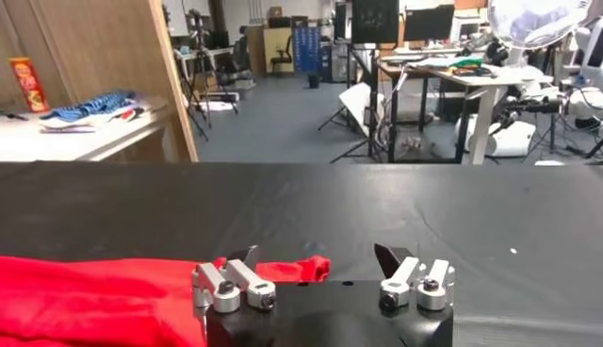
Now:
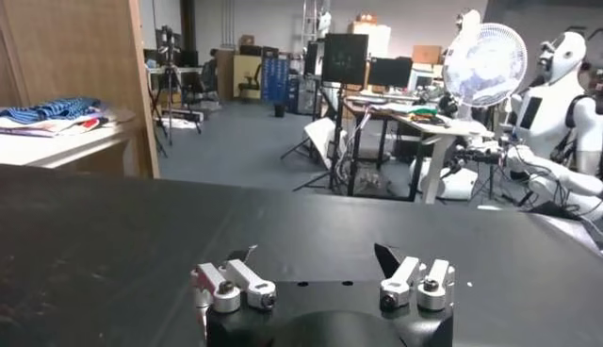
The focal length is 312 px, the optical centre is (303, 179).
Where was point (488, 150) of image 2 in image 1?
[546, 98]
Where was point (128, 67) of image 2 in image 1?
[157, 58]
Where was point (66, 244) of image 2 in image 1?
[105, 231]
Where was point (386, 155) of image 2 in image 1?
[429, 115]
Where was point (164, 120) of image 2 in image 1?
[202, 104]
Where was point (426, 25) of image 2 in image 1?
out of view
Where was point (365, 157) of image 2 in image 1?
[405, 121]
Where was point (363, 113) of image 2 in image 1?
[399, 73]
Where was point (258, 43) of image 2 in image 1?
[286, 14]
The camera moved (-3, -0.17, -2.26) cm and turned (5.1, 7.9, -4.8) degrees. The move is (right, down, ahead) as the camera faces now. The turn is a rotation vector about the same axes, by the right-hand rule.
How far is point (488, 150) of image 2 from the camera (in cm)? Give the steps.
Same point in image 1: (546, 98)
Lens distortion: small
Corrected for the turn = (546, 98) rotated by (-5.1, -7.9, 4.8) degrees = (484, 150)
Disparity in x = 484 − 488 = -4 px, too small to triangulate
Estimated depth ≈ 141.5 cm
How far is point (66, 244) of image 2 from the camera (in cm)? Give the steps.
Same point in image 1: (105, 231)
Lens distortion: small
Corrected for the turn = (105, 231) rotated by (-5.1, -7.9, 4.8) degrees = (28, 246)
Disparity in x = 28 − 66 = -38 px
Pixels from centre = 28 − 303 = -275 px
Depth = (focal length × move right − pixels from centre × move ahead) / disparity = (312 × (-3) − (-275) × (-2.26)) / (-38) = (-936 − 621.5) / (-38) = -1557.5 / (-38) = 41.0 cm
